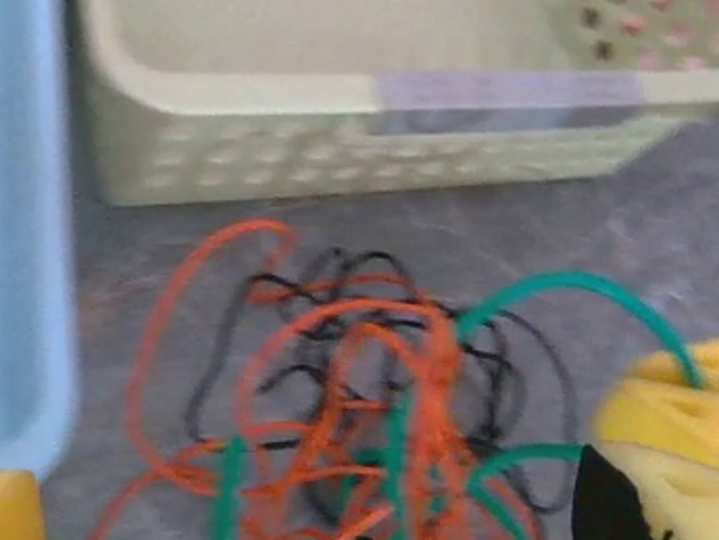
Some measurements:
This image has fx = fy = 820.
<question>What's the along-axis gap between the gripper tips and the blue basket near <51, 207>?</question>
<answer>6.8 cm.</answer>
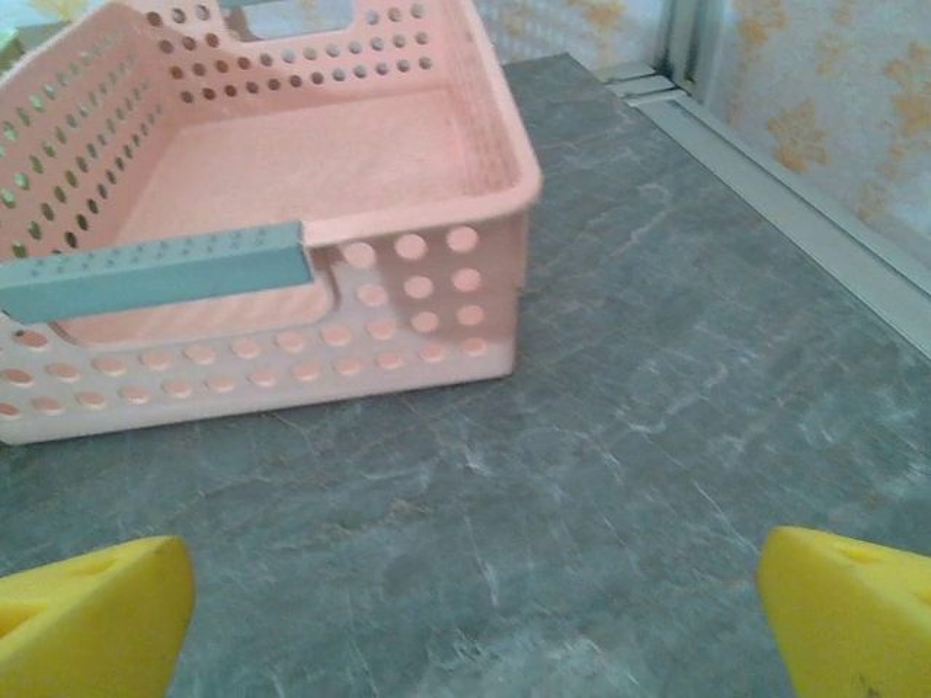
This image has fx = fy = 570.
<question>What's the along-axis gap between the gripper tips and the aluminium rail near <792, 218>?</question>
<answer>22.7 cm.</answer>
